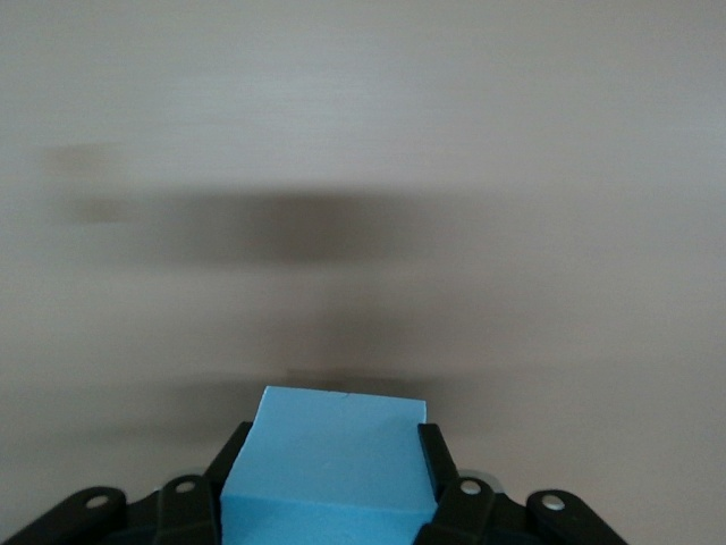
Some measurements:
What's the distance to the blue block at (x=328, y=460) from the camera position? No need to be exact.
5 in
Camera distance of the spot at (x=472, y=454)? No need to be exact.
8 in
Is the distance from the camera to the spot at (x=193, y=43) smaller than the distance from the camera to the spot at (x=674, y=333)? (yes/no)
yes
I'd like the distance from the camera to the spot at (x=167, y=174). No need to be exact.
6 in
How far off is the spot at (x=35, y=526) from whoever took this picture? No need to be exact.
4 in
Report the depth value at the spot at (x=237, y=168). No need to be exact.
6 in
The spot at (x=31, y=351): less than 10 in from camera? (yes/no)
yes
